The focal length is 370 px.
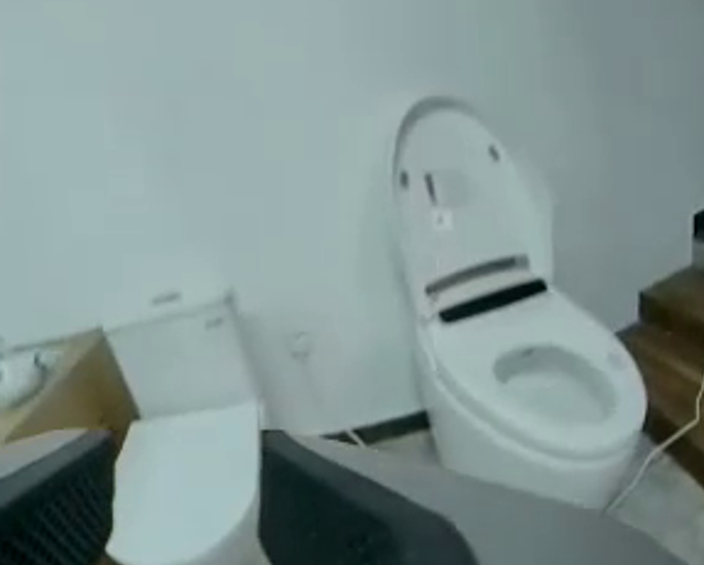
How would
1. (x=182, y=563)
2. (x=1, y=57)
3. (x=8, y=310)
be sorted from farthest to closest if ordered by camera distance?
1. (x=8, y=310)
2. (x=1, y=57)
3. (x=182, y=563)

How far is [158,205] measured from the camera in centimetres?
90.8

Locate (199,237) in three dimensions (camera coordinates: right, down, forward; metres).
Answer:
(-0.410, -0.125, 0.961)

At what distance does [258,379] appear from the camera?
0.972 meters

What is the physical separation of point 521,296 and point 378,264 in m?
0.375

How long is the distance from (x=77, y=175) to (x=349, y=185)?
78.6cm

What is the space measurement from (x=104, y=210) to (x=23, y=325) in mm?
528

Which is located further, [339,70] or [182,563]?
[339,70]

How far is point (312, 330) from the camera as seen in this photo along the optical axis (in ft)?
3.646

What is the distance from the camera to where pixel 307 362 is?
113.7cm

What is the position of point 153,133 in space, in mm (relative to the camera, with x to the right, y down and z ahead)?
(-511, -411, 852)

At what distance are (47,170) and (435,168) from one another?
1.102 m

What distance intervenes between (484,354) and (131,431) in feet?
2.838

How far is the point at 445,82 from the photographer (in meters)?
1.005

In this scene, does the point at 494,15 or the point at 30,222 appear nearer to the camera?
the point at 30,222

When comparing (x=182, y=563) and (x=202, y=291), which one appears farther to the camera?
(x=202, y=291)

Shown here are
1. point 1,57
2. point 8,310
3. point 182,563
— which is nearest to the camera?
point 182,563

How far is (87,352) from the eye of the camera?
811 mm

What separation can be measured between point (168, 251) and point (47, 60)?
70.2 cm

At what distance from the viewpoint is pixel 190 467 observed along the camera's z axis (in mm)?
689

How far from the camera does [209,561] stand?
53.5 cm

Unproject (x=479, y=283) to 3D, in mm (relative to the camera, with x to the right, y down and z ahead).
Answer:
(333, 5, 1036)

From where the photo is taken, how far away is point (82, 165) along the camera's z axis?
817mm
